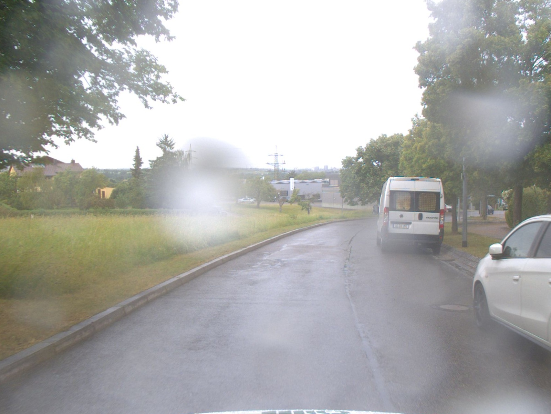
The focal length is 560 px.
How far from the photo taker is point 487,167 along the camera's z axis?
49.1 ft

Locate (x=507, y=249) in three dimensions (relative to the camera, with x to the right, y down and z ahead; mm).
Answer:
(2725, 473, 6529)

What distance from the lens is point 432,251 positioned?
64.5 feet

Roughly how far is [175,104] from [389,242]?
11.7 metres

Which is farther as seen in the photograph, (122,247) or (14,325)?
(122,247)

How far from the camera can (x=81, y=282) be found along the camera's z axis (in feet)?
30.9

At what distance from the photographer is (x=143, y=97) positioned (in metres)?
9.30

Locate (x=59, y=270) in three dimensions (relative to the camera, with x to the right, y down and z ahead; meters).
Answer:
(-3.23, 0.90, 8.32)

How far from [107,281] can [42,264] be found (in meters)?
1.17

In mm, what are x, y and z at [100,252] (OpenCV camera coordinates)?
(-3479, 850, 11063)

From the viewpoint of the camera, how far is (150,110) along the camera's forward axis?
933 cm

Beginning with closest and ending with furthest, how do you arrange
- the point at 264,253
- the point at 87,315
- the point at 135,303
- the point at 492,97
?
the point at 87,315 < the point at 135,303 < the point at 492,97 < the point at 264,253

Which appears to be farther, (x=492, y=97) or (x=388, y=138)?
(x=388, y=138)

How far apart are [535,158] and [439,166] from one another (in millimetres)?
11185

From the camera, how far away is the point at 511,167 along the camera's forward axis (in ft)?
41.8

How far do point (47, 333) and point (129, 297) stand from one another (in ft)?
8.18

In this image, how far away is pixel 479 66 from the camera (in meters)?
13.5

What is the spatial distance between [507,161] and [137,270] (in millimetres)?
8617

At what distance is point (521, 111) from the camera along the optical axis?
1215 cm

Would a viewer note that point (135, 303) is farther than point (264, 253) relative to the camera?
No

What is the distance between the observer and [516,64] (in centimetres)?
1372

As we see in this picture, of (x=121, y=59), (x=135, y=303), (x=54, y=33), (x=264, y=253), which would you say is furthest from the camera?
(x=264, y=253)

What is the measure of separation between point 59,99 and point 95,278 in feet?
13.3
